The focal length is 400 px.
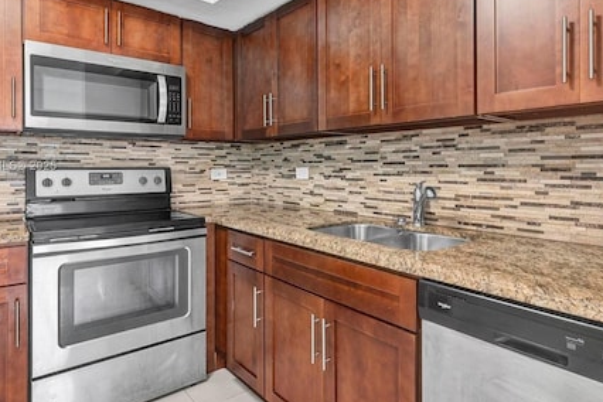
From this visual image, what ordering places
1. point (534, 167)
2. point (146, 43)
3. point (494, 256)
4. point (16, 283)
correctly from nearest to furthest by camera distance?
point (494, 256) < point (534, 167) < point (16, 283) < point (146, 43)

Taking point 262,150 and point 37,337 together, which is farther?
point 262,150

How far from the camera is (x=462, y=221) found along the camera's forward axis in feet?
6.06

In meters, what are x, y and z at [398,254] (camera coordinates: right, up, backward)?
(0.33, -0.17, -1.34)

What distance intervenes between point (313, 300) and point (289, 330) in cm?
27

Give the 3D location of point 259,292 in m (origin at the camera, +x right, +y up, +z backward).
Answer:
(-0.20, -0.45, -2.10)

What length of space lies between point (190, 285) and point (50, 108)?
1.18 metres

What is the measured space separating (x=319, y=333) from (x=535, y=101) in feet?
3.95

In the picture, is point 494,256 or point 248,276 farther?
point 248,276

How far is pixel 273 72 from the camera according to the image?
2.41 meters

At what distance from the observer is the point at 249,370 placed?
225 centimetres

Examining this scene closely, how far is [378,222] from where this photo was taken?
2166mm

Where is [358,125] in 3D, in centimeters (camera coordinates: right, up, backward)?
(28, 36, -187)

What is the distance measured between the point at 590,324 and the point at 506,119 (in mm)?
884

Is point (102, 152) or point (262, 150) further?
point (262, 150)

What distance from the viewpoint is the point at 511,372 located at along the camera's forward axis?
3.49ft

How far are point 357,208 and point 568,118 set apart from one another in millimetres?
1226

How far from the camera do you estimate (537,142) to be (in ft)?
5.09

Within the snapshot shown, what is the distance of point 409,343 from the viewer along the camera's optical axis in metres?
1.33

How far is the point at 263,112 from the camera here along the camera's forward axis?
252cm

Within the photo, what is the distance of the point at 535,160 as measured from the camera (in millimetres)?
1560

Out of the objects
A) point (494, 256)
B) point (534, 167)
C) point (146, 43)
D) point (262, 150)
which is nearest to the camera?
point (494, 256)

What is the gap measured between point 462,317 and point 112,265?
65.8 inches
